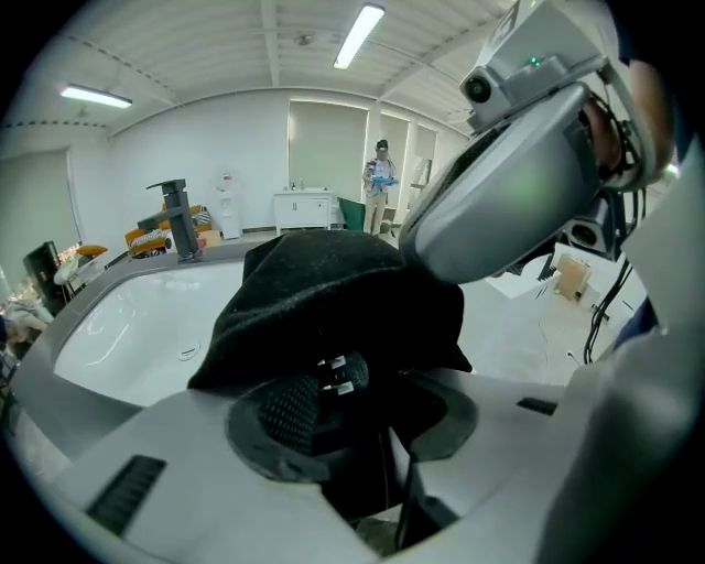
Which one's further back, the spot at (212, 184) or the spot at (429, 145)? the spot at (429, 145)
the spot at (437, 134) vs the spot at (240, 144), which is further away the spot at (437, 134)
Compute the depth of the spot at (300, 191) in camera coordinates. 2.57m
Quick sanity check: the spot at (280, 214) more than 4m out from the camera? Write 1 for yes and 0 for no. 0
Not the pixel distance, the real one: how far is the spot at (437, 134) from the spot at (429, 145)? 0.41m
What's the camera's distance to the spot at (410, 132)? 3.01m
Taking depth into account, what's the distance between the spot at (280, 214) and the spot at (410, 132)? 3.49m
